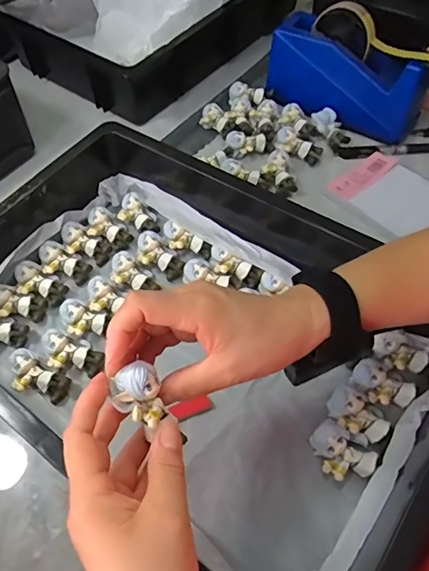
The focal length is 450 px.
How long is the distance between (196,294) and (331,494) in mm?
214

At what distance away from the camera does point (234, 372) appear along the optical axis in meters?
0.28

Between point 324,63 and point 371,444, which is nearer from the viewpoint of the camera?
point 371,444

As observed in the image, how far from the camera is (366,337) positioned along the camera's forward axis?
317 millimetres

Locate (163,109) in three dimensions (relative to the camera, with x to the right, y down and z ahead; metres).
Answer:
(-0.075, -0.248, 0.648)

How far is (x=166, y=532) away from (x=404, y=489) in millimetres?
211

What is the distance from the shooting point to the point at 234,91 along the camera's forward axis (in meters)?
0.64

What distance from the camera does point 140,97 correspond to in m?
0.62

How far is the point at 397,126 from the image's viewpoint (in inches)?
22.02

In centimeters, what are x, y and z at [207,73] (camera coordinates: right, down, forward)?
(-1.4, -31.0, 68.0)

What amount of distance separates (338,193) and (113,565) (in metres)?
0.45

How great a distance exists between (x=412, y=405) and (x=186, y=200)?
11.82 inches

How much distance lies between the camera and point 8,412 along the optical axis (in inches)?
12.31

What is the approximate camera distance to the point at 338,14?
537 millimetres

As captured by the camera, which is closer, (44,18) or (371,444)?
(371,444)

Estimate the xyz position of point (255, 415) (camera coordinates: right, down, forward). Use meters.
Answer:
(0.035, 0.116, 0.399)

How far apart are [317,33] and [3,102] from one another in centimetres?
38.4

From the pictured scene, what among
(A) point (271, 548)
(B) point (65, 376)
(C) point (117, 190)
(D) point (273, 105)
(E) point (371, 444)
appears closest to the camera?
(A) point (271, 548)

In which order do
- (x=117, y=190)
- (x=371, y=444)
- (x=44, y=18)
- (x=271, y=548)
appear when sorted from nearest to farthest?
(x=271, y=548)
(x=371, y=444)
(x=117, y=190)
(x=44, y=18)

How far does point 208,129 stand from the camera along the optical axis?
624mm

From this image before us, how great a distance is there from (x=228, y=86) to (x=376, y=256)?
418 millimetres

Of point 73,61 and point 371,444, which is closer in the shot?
point 371,444

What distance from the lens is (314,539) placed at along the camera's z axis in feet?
1.13
